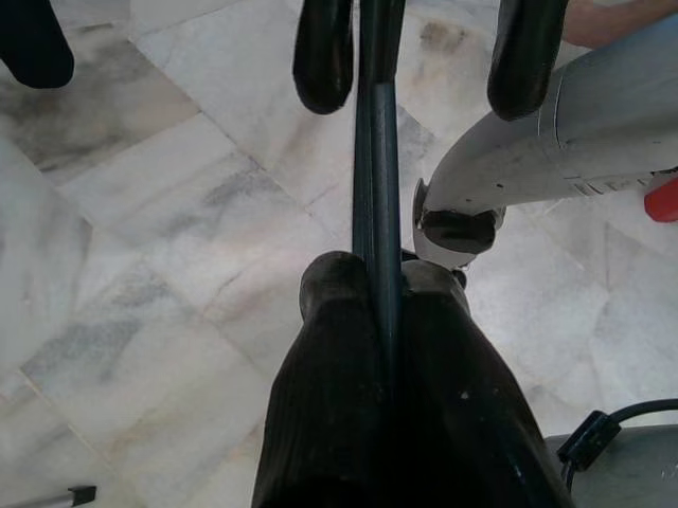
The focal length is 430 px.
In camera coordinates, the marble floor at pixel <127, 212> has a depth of 82.6 centimeters.
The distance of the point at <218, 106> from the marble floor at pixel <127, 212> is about 28.9 centimeters.
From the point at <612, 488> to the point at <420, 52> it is 97.5 centimeters.
